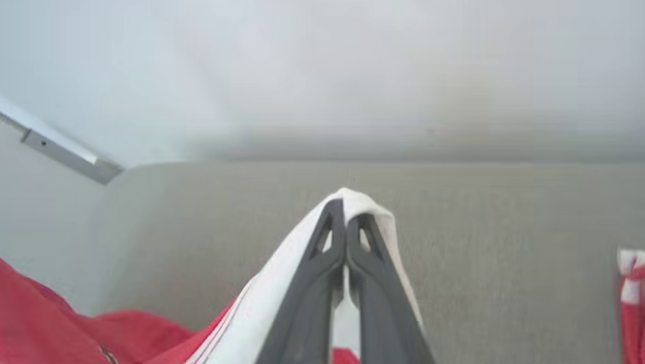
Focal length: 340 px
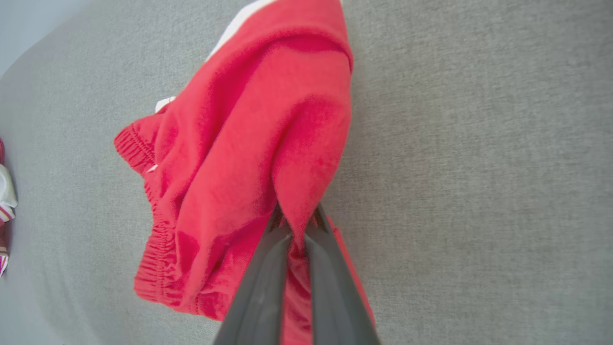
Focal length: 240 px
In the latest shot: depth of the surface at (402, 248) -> 12.8 centimeters
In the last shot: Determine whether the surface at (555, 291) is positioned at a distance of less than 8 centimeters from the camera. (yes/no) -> No
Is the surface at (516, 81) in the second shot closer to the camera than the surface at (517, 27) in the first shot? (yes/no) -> Yes
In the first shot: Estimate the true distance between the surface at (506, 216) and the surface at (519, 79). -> 18.6 centimeters
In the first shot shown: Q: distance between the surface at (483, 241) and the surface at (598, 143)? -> 26.8 centimeters
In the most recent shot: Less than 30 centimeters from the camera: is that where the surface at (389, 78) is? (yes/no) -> Yes
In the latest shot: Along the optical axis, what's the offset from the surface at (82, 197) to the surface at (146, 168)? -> -9.2 centimeters
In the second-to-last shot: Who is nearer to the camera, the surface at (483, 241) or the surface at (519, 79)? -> The surface at (483, 241)
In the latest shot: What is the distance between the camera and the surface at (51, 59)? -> 28.2 centimeters
